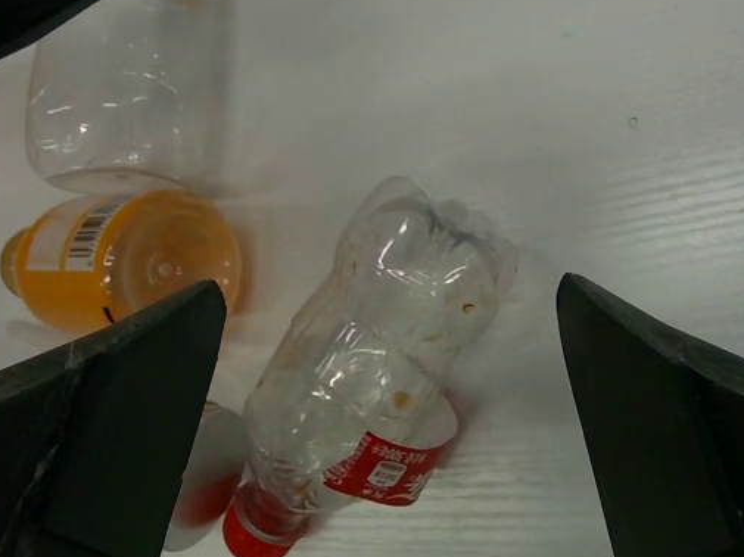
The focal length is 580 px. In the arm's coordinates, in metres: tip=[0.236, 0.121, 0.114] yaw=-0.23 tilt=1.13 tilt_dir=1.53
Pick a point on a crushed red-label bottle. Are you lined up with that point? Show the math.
Crushed red-label bottle: pixel (379, 392)
Where the gripper would land, going straight down: (436, 303)
Gap right in the picture ≈ -0.022 m
Gap up in the picture ≈ -0.028 m
Picture right, in the arm's axes = (cos(yaw), sin(yaw)) = (cos(-0.23), sin(-0.23)) = (0.974, -0.228)
Picture up, in the arm's axes = (-sin(yaw), cos(yaw)) = (0.228, 0.974)
Move = gap right × picture right + gap up × picture up = -0.022 × (0.974, -0.228) + (-0.028) × (0.228, 0.974) = (-0.028, -0.022) m
New position = tip + move = (0.236, 0.121) + (-0.028, -0.022) = (0.208, 0.099) m
Distance to move = √((-0.028)² + (-0.022)²) = 0.036 m
Lined up (within 0.02 m)? 0.036 ≥ 0.02, so no
